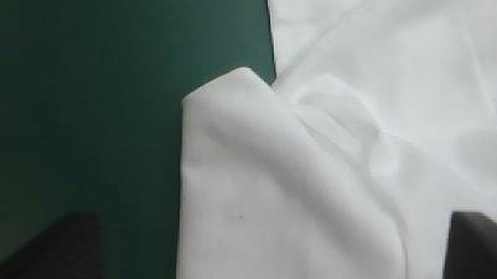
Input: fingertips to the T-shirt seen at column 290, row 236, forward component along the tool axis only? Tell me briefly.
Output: Looks like 142mm.
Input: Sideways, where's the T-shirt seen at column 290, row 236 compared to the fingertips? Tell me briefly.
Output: Looks like 8mm right.
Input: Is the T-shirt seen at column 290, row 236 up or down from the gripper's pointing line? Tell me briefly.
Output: Shift down.
